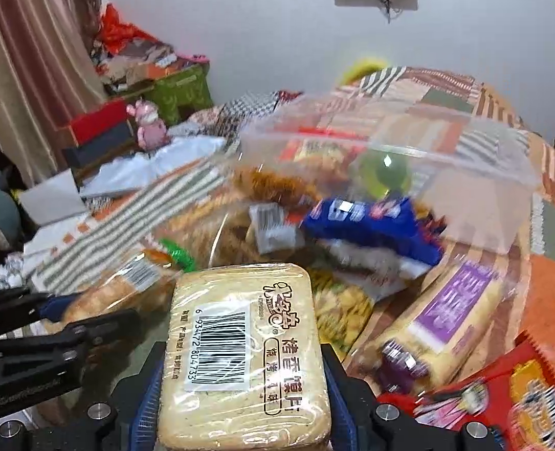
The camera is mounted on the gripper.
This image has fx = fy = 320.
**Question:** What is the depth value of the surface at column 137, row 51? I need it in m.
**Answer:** Somewhere near 1.725 m.

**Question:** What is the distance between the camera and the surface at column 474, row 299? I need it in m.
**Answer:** Maybe 0.154 m.

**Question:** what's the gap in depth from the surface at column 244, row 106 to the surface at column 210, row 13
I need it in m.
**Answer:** The surface at column 210, row 13 is farther by 0.409 m.

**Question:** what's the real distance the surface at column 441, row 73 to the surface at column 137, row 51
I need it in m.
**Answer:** I get 1.846 m.

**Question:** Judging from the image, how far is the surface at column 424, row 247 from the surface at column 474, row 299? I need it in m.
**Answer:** Around 0.045 m.

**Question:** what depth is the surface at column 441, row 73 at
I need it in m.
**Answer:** Approximately 0.670 m.

